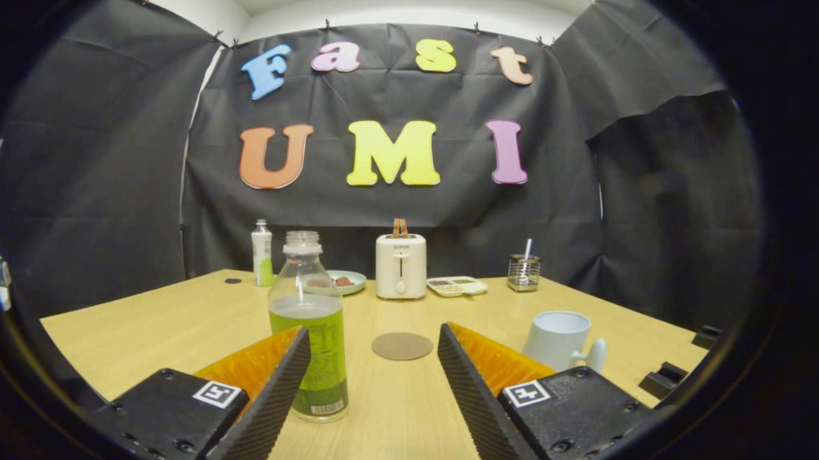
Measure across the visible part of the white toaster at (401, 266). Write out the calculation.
Actual size ~ 11.8 cm
Edges: (376, 266), (426, 266)
Size in the image = 426 - 376 = 50 px
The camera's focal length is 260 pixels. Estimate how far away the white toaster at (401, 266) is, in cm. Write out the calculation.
Distance from the camera = focal length * actual size / size in the image = 260 * 11.8 / 50 = 61.4 cm
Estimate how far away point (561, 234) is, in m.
0.87
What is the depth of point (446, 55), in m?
0.92
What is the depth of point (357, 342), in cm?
36.6
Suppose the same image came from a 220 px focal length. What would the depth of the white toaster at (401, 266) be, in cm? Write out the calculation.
Distance from the camera = focal length * actual size / size in the image = 220 * 11.8 / 50 = 51.9 cm
